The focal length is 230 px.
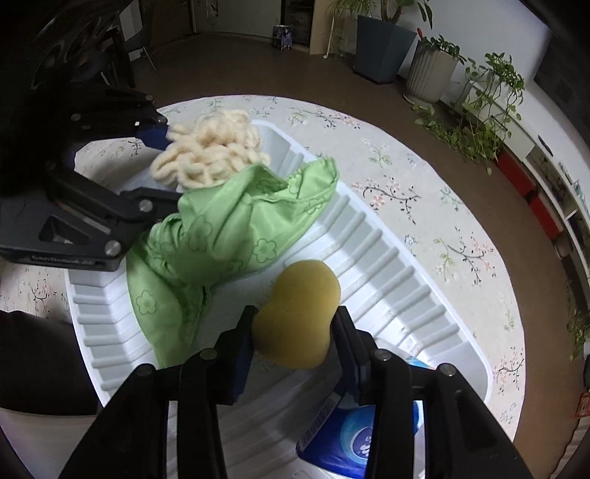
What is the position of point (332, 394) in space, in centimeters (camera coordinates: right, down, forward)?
(1.9, 7.4, 10.4)

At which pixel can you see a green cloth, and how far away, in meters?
(229, 224), 0.098 meters

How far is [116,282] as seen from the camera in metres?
0.13

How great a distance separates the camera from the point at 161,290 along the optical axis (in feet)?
0.34

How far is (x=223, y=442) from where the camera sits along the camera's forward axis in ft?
0.31

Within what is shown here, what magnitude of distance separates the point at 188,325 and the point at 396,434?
4.48 inches

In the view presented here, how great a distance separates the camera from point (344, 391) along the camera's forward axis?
9.5 centimetres

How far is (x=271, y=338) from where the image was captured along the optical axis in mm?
95

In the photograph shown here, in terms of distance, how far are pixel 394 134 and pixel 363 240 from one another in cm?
111.6

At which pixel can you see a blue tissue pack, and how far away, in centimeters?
(357,434), 8.0 centimeters

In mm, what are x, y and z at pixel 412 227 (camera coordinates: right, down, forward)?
(92, -23, 162)

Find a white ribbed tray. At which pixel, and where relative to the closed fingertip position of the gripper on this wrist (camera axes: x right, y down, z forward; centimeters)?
(383, 258), offset (5.1, -3.5, -0.1)

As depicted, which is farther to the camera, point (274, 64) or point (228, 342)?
point (274, 64)

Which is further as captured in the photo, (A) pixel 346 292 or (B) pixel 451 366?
(A) pixel 346 292

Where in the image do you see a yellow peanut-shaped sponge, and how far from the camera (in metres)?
[298,313], 0.098 metres

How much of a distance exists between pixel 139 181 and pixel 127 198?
0.365ft

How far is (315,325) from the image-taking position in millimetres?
96

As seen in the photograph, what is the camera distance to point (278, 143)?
0.16m

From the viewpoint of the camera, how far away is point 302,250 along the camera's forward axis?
14.7 cm

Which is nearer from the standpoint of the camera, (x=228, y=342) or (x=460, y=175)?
(x=228, y=342)
